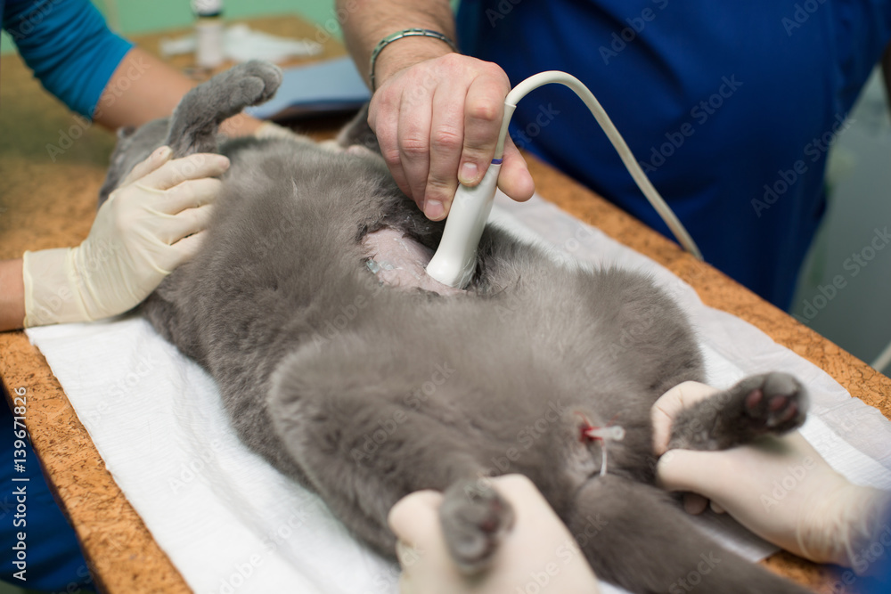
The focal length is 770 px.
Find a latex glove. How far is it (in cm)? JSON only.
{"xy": [126, 241], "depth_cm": 48.3}
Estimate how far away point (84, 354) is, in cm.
48.4
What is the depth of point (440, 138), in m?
0.418
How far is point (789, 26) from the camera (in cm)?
56.9
